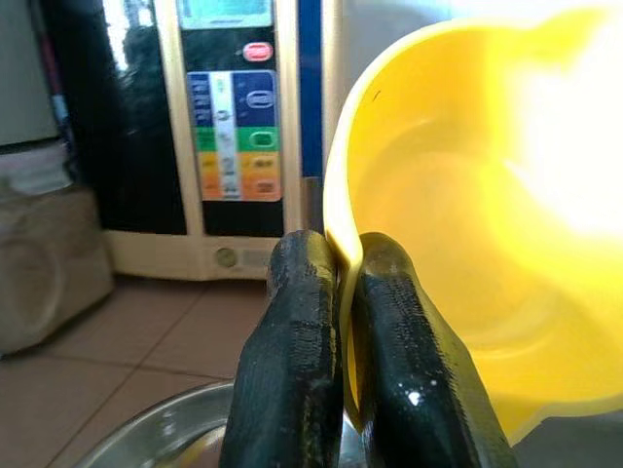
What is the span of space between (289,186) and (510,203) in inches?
7.39

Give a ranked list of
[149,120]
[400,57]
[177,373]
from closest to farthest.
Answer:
[400,57] < [177,373] < [149,120]

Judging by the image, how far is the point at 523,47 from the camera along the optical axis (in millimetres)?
131

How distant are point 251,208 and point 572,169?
0.232 m

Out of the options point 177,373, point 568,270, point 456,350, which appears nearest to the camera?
point 456,350

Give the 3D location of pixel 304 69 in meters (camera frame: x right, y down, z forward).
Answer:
(-0.006, -0.118, 0.284)

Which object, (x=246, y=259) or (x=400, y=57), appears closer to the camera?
(x=400, y=57)

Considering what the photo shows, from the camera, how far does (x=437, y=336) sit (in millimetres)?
61

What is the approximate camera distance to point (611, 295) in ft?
0.422

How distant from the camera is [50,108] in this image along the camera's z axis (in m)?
0.315

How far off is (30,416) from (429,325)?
0.922ft

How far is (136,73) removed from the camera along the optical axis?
30.0 cm

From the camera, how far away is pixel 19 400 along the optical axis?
254mm

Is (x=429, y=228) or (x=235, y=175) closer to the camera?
(x=429, y=228)

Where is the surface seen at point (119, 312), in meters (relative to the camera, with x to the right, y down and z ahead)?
(-0.171, 0.071, 0.346)

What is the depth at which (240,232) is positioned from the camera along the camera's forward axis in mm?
333

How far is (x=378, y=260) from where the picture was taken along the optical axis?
7.8 cm

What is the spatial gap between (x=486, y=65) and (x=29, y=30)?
33.2 centimetres

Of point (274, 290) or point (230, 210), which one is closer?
point (274, 290)

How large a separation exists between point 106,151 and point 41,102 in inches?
2.25

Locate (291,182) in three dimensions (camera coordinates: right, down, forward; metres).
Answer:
(-0.017, -0.040, 0.313)

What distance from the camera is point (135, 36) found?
0.955ft

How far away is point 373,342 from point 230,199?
27.4cm
